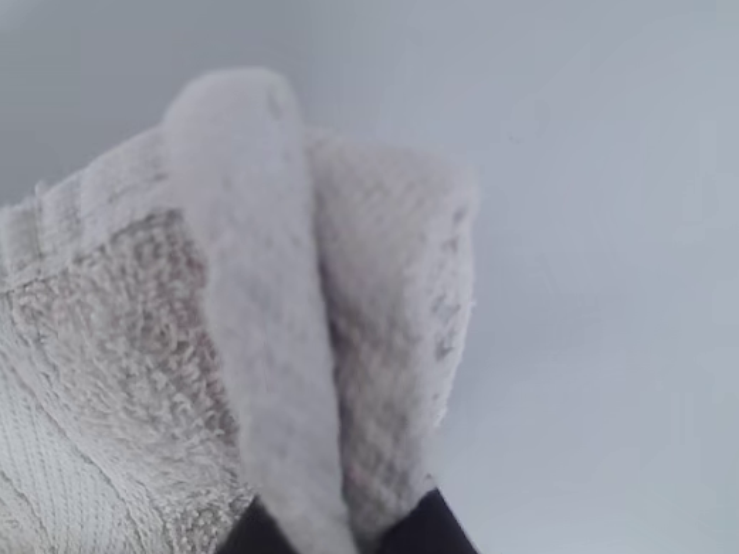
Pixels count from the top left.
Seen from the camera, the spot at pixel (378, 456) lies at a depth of 0.088 m.
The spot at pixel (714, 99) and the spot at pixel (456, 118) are 0.047 m apart.
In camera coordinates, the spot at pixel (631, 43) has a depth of 0.118 m.
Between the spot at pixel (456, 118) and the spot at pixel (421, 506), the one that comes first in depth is the spot at pixel (421, 506).
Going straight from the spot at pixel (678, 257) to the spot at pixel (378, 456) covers 0.070 m.
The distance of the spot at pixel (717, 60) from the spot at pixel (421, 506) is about 0.094 m.
